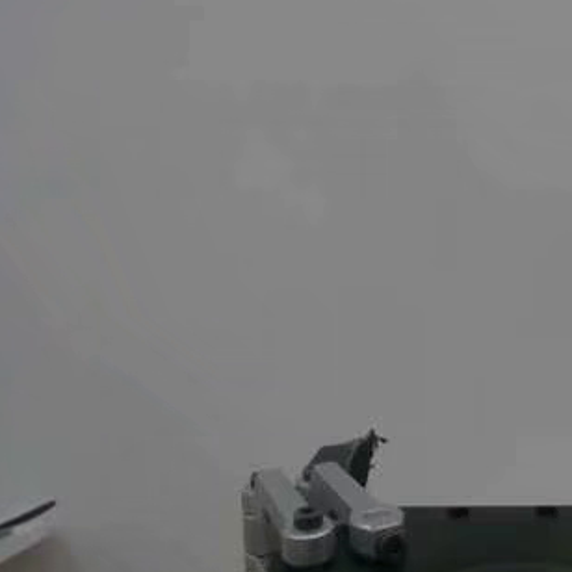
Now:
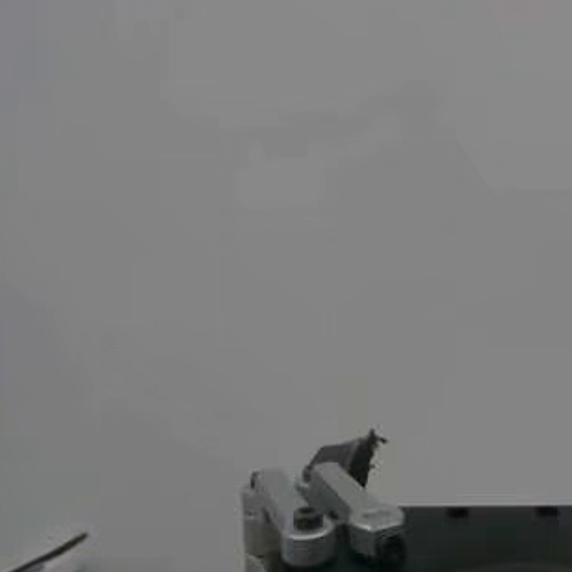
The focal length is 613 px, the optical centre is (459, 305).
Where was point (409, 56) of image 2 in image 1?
[410, 45]
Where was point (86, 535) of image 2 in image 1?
[54, 503]
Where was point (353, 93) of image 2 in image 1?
[351, 78]
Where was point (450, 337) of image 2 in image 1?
[433, 330]
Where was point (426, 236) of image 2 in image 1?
[415, 228]
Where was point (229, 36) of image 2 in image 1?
[229, 11]
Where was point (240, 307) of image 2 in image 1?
[224, 286]
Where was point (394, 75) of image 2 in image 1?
[394, 63]
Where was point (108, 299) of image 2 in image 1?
[92, 270]
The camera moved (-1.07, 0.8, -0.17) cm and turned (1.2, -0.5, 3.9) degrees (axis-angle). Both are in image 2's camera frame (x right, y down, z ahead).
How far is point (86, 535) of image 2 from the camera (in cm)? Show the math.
Same point in image 1: (54, 503)
Lens distortion: too large to triangulate
Estimated depth: about 66.9 cm
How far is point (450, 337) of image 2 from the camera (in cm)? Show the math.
Same point in image 1: (433, 330)
Lens distortion: small
Without the rotation = (433, 330) rotated by (-1.2, 0.5, -3.9) degrees = (441, 344)
Disparity in x = 441 - 450 = -9 px, too small to triangulate
Estimated depth: about 66.1 cm
